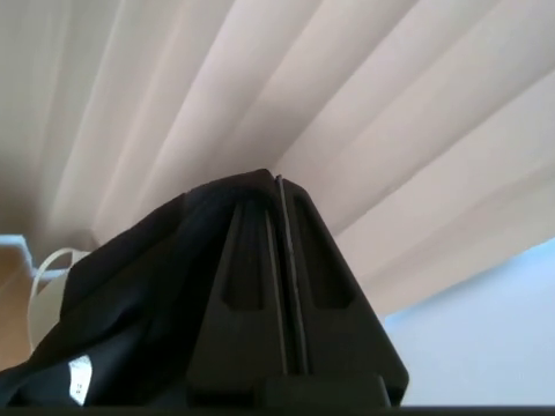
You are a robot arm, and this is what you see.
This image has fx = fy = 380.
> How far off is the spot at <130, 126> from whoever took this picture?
0.712 m
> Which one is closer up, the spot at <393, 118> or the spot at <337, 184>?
the spot at <393, 118>
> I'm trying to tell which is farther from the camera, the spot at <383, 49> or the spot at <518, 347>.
the spot at <518, 347>
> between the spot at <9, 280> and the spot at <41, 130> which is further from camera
the spot at <9, 280>
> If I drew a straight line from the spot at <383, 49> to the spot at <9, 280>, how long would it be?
1.218 m
